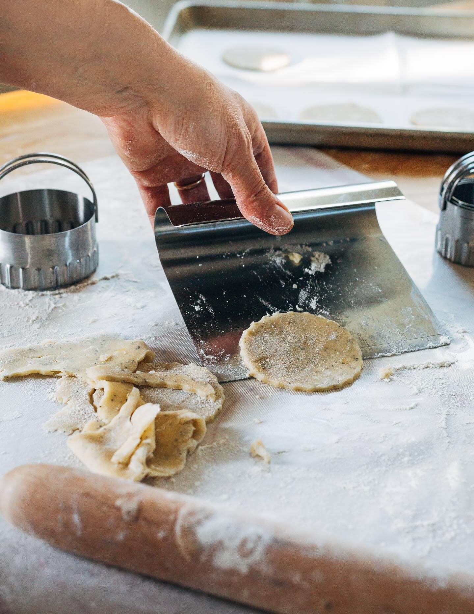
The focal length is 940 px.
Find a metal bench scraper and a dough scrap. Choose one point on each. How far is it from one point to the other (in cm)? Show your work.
Metal bench scraper: pixel (287, 282), depth ≈ 57.6 cm
Dough scrap: pixel (138, 439), depth ≈ 45.2 cm
Difference across the image ≈ 11.1 cm
Depth difference = 57.6 − 45.2 = 12.4 cm
Straight-line distance = √(difference across the image² + depth difference²) = √(11.1² + 12.4²) = 16.6 cm
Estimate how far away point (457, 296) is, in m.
0.59
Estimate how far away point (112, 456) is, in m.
0.45
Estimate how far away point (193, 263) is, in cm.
57.7
